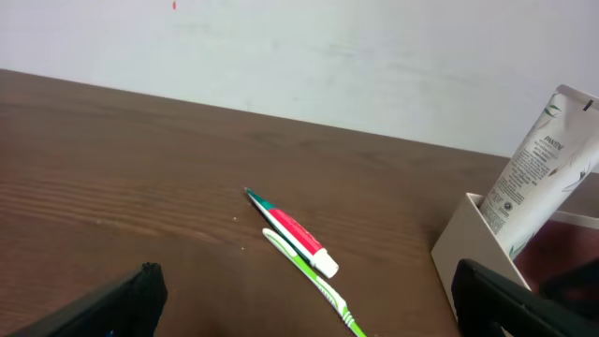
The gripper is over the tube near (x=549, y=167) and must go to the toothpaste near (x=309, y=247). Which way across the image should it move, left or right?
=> left
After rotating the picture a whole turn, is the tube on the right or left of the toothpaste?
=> right
